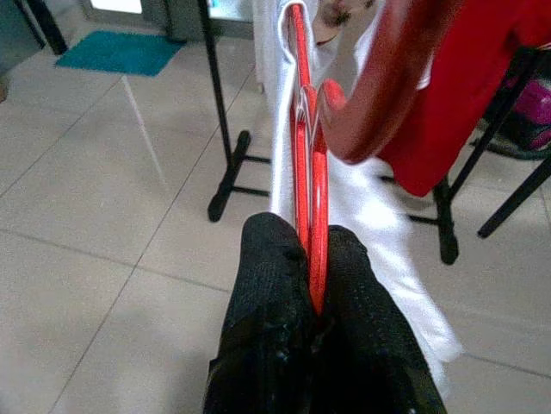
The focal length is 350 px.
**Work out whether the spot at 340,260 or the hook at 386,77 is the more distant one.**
The spot at 340,260

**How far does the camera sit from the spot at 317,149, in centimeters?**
7.7 centimeters

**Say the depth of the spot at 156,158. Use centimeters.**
115.7 centimeters

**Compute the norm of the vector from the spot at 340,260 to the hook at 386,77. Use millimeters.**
38 millimeters

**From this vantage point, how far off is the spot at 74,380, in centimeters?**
74.4 centimeters

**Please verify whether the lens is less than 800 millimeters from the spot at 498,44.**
Yes

